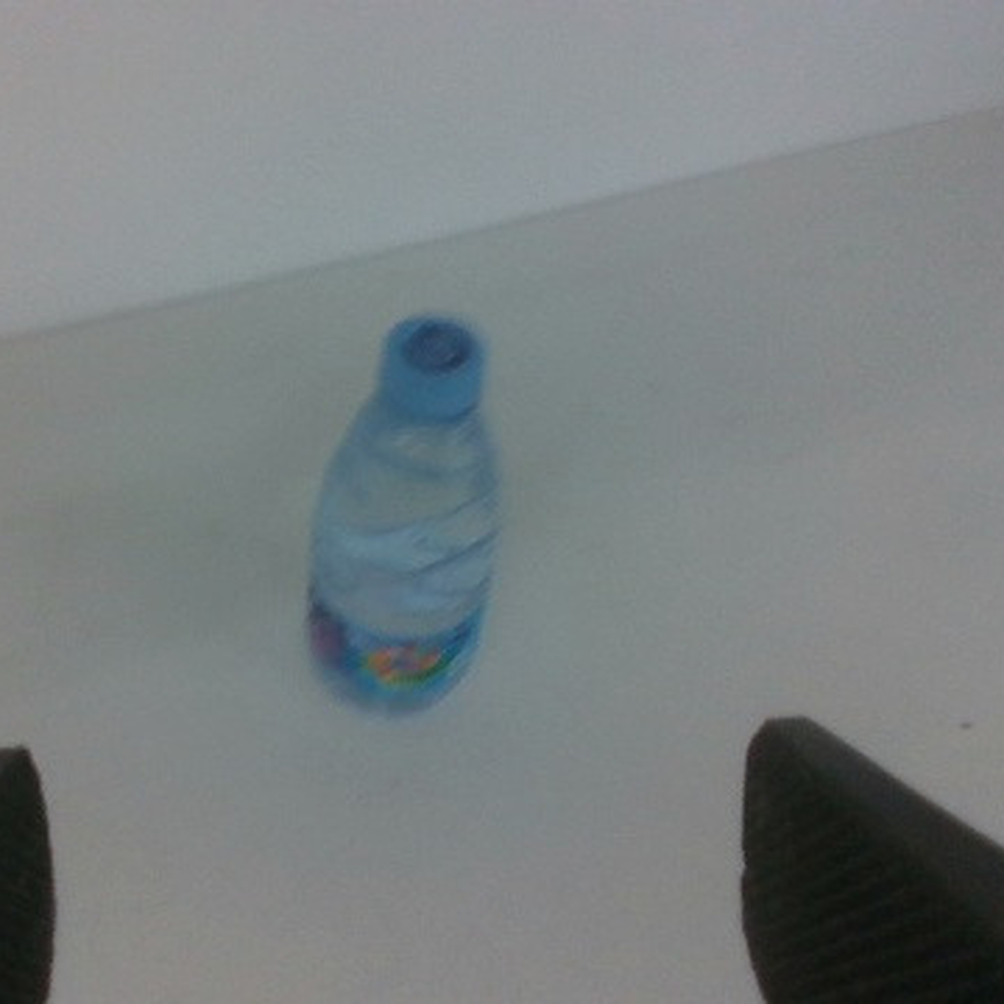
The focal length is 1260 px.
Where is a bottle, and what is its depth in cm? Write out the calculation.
Location: (408, 497)
Edge pixels: (320, 499), (496, 527)
Span in pixels = sqrt((496 - 320)^2 + (527 - 499)^2) = 178 px
Actual span: about 5.9 cm
Depth = focal length * actual span / span in pixels = 1260 * 5.9 / 178 = 41.8 cm
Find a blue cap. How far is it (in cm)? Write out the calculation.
Location: (433, 363)
Edge pixels: (382, 359), (481, 376)
Span in pixels = sqrt((481 - 382)^2 + (376 - 359)^2) = 100 px
Actual span: about 3.0 cm
Depth = focal length * actual span / span in pixels = 1260 * 3.0 / 100 = 37.8 cm
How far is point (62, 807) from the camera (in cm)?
44.3
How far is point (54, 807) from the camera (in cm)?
44.3
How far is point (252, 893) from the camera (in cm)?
42.5
